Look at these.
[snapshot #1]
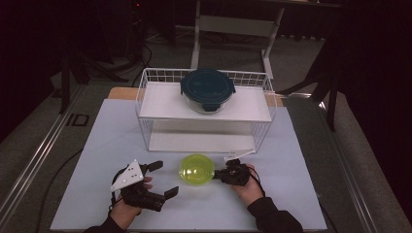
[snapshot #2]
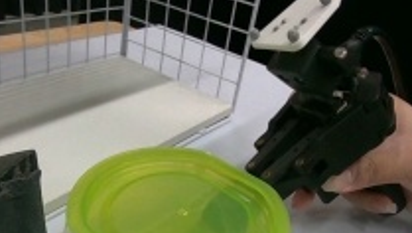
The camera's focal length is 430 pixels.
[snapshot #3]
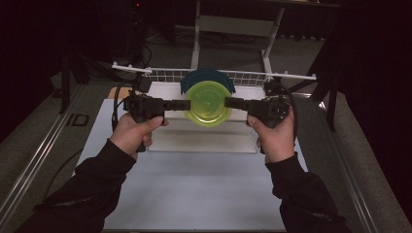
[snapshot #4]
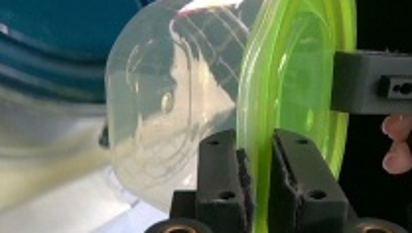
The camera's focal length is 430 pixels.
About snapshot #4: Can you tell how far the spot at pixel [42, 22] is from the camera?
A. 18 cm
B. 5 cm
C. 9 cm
A

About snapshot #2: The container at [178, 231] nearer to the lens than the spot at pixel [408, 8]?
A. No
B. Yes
B

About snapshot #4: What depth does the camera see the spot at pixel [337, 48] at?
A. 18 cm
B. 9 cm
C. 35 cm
A

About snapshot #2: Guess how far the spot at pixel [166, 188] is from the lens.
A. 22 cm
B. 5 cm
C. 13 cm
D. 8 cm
A

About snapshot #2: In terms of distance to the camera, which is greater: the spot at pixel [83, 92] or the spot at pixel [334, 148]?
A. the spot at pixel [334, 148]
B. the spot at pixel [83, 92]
B

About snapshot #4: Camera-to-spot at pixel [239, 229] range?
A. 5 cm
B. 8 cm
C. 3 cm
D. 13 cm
B

